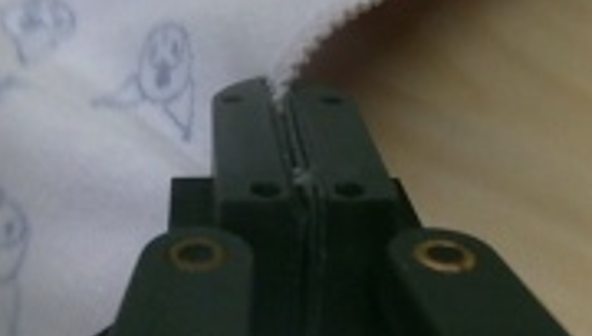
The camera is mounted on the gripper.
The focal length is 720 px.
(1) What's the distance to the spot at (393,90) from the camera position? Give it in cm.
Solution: 16.4 cm.
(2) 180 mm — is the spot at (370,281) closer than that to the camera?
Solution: Yes.
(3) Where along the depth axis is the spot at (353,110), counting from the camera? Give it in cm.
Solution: 10.4 cm.
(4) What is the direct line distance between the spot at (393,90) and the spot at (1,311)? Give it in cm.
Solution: 9.5 cm.
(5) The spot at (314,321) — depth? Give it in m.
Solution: 0.085 m.
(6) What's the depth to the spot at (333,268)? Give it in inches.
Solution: 3.3 in.
